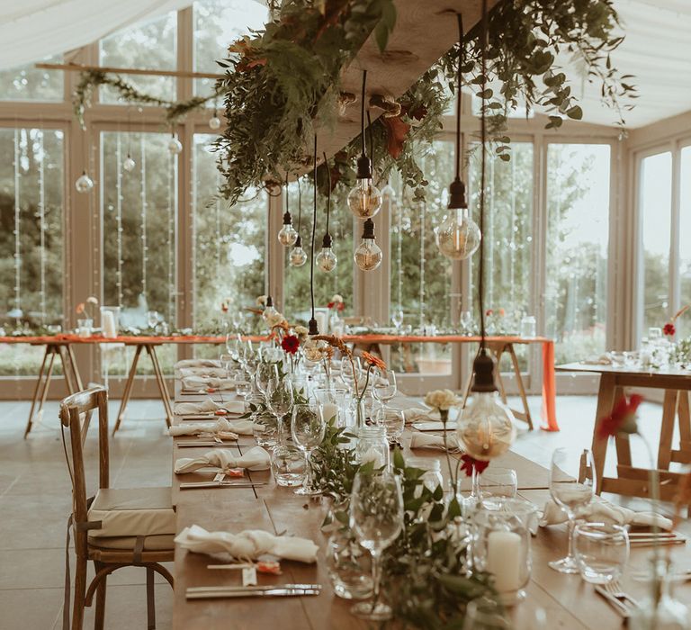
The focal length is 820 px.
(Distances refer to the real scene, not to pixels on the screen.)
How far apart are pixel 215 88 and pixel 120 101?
257 inches

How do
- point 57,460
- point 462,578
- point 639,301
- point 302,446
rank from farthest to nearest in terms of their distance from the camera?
point 639,301
point 57,460
point 302,446
point 462,578

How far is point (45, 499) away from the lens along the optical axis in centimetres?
529

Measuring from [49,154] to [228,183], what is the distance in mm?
6519

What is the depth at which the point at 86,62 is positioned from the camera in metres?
9.62

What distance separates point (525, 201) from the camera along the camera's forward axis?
10234 mm

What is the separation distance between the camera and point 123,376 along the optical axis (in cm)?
948

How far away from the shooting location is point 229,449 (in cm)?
297

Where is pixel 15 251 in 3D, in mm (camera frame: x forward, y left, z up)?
(9398, 3759, 723)

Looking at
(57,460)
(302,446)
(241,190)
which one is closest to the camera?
(302,446)

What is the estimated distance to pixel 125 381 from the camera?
945 centimetres

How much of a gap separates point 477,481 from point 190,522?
0.73 meters

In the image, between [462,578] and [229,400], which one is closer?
[462,578]

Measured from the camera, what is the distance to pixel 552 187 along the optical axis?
10258 millimetres

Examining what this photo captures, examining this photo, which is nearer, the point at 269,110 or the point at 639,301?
the point at 269,110

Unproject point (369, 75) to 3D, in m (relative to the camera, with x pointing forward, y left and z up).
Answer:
(2.50, -0.07, 0.73)

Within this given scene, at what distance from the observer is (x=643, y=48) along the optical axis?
7219 mm

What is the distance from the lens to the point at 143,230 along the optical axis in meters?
9.65

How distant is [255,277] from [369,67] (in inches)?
296

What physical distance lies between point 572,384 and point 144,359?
524cm

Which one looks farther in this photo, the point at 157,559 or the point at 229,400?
the point at 229,400

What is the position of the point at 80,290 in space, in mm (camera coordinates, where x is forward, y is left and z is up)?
(9453, 3039, 284)

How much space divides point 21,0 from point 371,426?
555 cm
